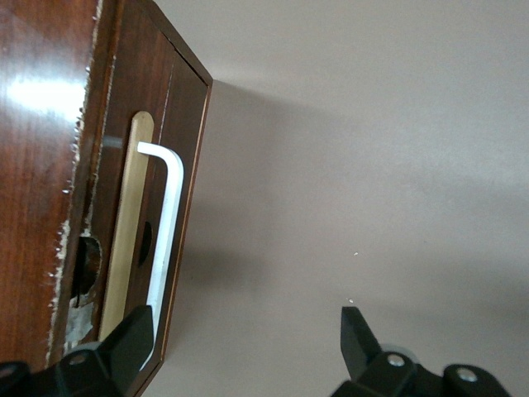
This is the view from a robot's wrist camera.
Centering the claw on the white U-shaped bar handle at 165,241 means moving it 60 millimetres left and 30 millimetres up.
The range from the camera to the white U-shaped bar handle at 165,241 is 221 millimetres.
